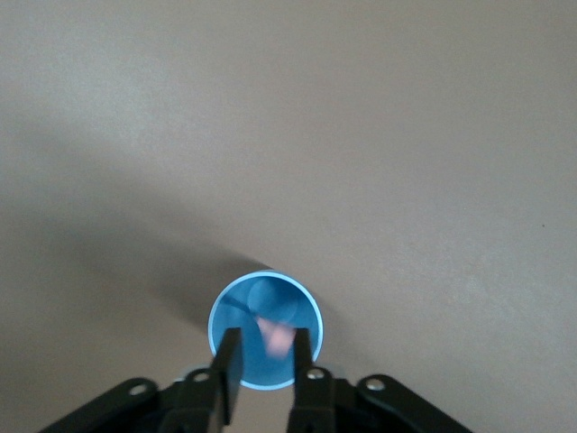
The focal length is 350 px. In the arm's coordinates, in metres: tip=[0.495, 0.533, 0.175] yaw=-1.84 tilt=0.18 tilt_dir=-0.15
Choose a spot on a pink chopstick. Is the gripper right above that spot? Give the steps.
Pink chopstick: at (278, 336)
Where the gripper would land: (282, 292)
Gap right in the image ≈ -0.004 m
Gap up in the image ≈ -0.039 m
Image right, in the arm's axes = (cos(yaw), sin(yaw)) = (cos(-1.84), sin(-1.84)) = (-0.266, -0.964)
Image up, in the arm's axes = (-sin(yaw), cos(yaw)) = (0.964, -0.266)
Move = gap right × image right + gap up × image up = -0.004 × (-0.266, -0.964) + (-0.039) × (0.964, -0.266) = (-0.037, 0.014) m
Target = tip + move = (0.495, 0.533) + (-0.037, 0.014) = (0.458, 0.547) m
Distance to move = √((-0.037)² + 0.014²) = 0.040 m
Lined up (within 0.02 m)? 0.040 ≥ 0.02, so no
